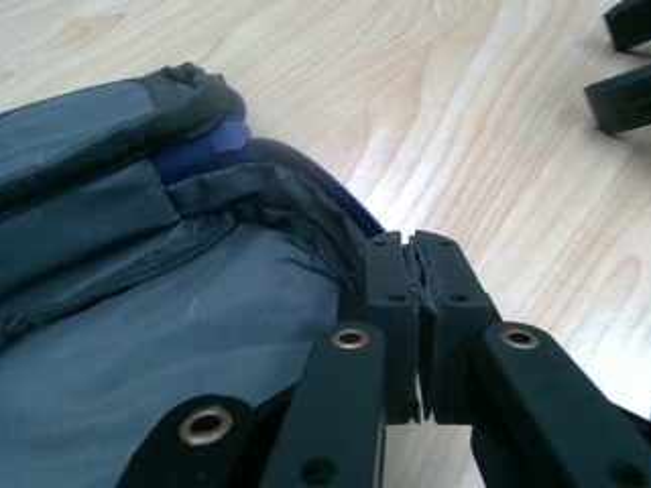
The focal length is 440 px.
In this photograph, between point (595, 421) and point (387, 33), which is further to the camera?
point (387, 33)

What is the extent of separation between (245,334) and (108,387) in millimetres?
39

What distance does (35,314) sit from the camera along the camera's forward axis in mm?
148

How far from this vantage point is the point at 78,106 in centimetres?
16.5

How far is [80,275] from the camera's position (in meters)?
0.16

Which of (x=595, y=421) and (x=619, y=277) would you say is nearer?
(x=595, y=421)

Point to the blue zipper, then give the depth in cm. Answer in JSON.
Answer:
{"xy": [269, 153], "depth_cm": 17.2}

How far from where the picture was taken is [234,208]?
177 mm

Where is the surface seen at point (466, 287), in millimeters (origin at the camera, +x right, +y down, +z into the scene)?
(27, 8, 82)

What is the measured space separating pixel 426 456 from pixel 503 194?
107 mm

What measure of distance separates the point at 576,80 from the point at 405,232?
136 millimetres

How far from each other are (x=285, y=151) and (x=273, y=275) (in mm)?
48

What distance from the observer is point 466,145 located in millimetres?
194

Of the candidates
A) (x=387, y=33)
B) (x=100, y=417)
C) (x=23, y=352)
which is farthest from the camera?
(x=387, y=33)

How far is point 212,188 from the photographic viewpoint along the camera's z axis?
169mm

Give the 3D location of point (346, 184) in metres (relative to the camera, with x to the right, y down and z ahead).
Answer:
(0.009, -0.025, 0.184)

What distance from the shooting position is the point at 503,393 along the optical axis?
0.06 meters

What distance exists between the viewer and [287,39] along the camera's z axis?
246 millimetres
